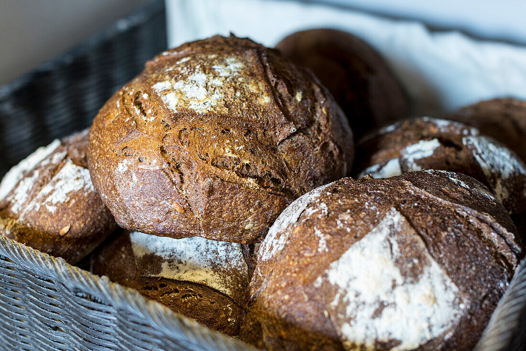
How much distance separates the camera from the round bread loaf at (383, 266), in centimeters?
47.7 cm
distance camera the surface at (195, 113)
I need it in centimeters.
55.7 cm
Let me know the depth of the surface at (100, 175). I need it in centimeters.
57.6 cm
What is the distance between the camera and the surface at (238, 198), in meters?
0.554 m
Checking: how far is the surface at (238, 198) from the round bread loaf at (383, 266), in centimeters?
14.6 cm
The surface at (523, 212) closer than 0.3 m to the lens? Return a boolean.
False
